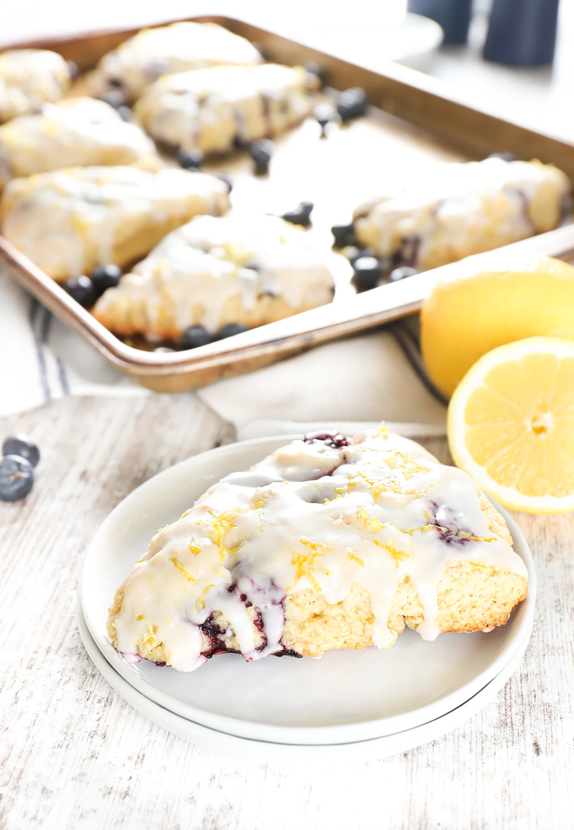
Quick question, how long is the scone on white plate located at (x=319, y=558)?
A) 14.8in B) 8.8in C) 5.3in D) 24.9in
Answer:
C
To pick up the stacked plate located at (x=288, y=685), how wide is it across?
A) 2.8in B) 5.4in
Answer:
B
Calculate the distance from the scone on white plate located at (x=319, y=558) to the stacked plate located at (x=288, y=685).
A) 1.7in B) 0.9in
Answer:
A
